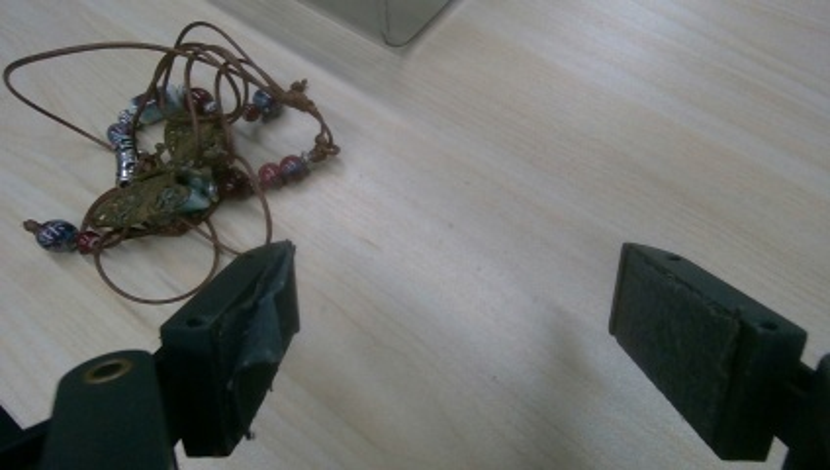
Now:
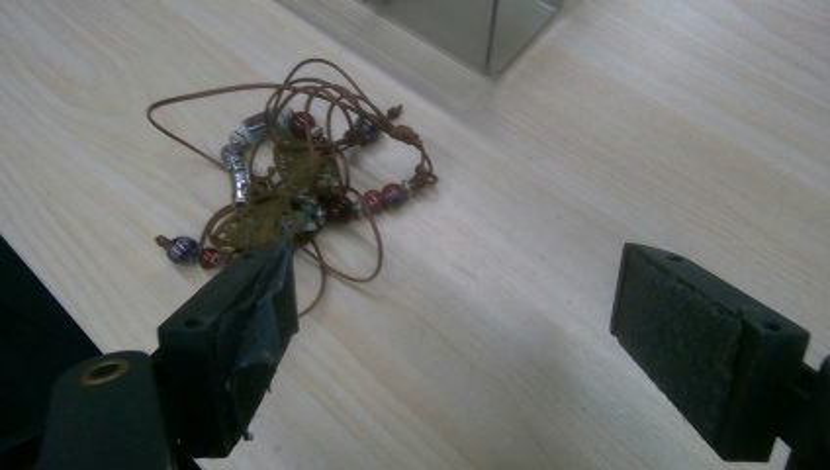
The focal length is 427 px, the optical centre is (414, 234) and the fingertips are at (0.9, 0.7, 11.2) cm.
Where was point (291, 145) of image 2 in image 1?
[182, 120]
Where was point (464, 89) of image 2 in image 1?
[371, 62]
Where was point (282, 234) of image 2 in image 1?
[162, 207]
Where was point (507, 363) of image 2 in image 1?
[413, 335]
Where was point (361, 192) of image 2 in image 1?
[255, 165]
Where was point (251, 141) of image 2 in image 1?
[142, 120]
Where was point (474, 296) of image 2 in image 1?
[378, 268]
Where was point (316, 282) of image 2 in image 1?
[208, 263]
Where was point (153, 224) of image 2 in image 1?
[29, 211]
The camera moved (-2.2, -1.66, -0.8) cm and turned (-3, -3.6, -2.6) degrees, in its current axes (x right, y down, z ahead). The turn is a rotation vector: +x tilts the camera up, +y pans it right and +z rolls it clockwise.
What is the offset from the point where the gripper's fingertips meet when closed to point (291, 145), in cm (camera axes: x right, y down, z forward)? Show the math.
Same point in image 1: (182, 120)
Lens distortion: small
Without the rotation = (182, 120) rotated by (3, 3.6, 2.6) degrees = (218, 90)
Disparity in x = 218 − 291 = -73 px
Pixels from centre = 218 − 414 = -196 px
Depth = (focal length × move right − pixels from centre × move ahead) / disparity = (427 × (-2.2) − (-196) × (-0.8)) / (-73) = (-939.4 − 156.8) / (-73) = -1096.2 / (-73) = 15.0 cm
Right of the camera = (x − centre x) × depth / focal length = (291 − 414) × 15.0 / 427 = -4.3 cm
Down from the camera = (y − centre y) × depth / focal length = (145 − 234) × 15.0 / 427 = -3.1 cm
From the fingertips = (right, down, depth) − fingertips = (-4.3, -3.1, 15.0) − (0.9, 0.7, 11.2) = (-5.2, -3.8, 3.8) cm
Would closing now pinch that exact spot? no
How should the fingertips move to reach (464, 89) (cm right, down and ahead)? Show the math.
Same point in image 1: (371, 62)
Lens distortion: small
Without the rotation = (371, 62) rotated by (3, 3.6, 2.6) degrees = (406, 35)
Disparity in x = 406 − 464 = -58 px
Pixels from centre = 406 − 414 = -8 px
Depth = (focal length × move right − pixels from centre × move ahead) / disparity = (427 × (-2.2) − (-8) × (-0.8)) / (-58) = (-939.4 − 6.4) / (-58) = -945.8 / (-58) = 16.3 cm
Right of the camera = (x − centre x) × depth / focal length = (464 − 414) × 16.3 / 427 = 1.9 cm
Down from the camera = (y − centre y) × depth / focal length = (89 − 234) × 16.3 / 427 = -5.5 cm
From the fingertips = (right, down, depth) − fingertips = (1.9, -5.5, 16.3) − (0.9, 0.7, 11.2) = (1.0, -6.2, 5.1) cm
Would closing now pinch that exact spot? no
